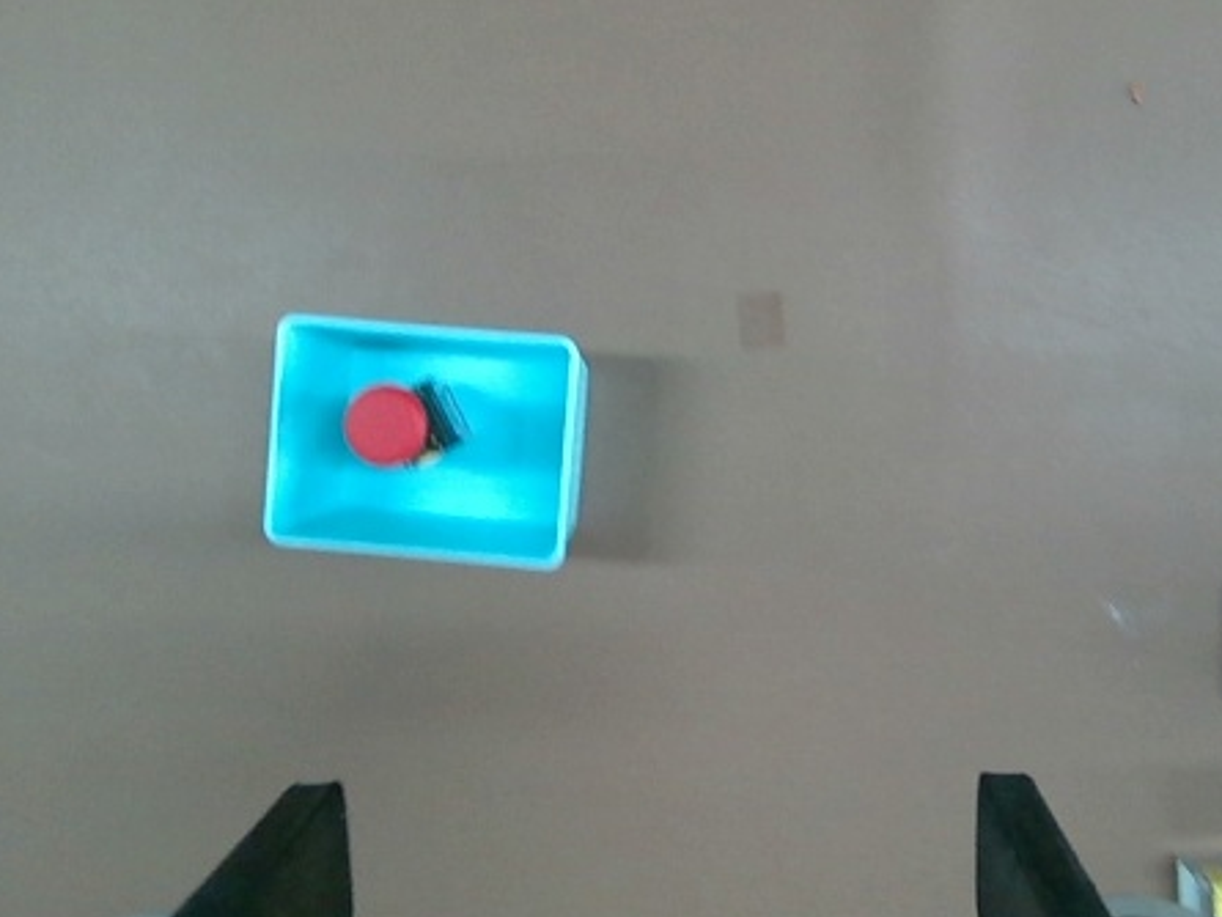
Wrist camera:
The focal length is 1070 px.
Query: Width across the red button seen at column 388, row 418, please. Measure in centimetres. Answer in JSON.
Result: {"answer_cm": 4.0}
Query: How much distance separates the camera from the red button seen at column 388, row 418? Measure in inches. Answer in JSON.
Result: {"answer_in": 19.4}
